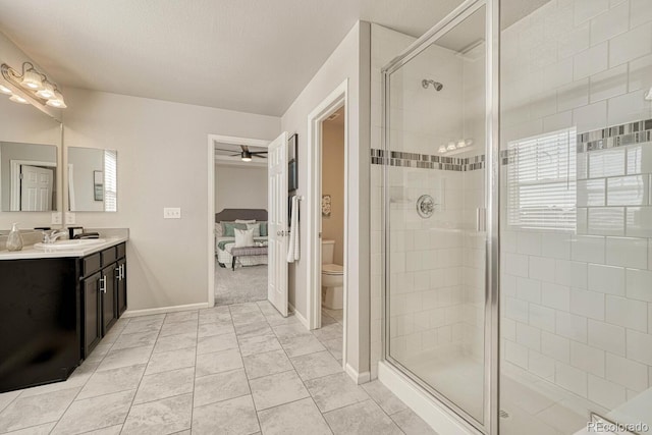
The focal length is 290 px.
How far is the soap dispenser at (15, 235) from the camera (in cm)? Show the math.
Edge pixels: (14, 223), (13, 251)
True size ~ 19.4 cm
Size in pixels = sqrt((14 - 13)**2 + (251 - 223)**2) = 28 px
Depth = focal length * true size / size in pixels = 290 * 19.4 / 28 = 200.9 cm
